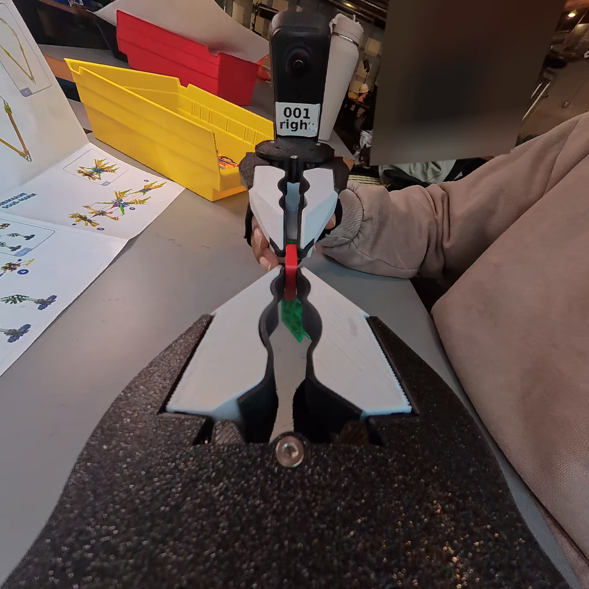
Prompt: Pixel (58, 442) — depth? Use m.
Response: 0.144 m

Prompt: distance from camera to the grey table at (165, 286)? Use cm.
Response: 24.9 cm

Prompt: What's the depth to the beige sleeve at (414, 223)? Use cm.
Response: 33.8 cm

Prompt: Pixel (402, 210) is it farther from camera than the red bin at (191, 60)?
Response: no

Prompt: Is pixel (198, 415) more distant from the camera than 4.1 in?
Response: no

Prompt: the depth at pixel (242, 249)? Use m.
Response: 0.333 m

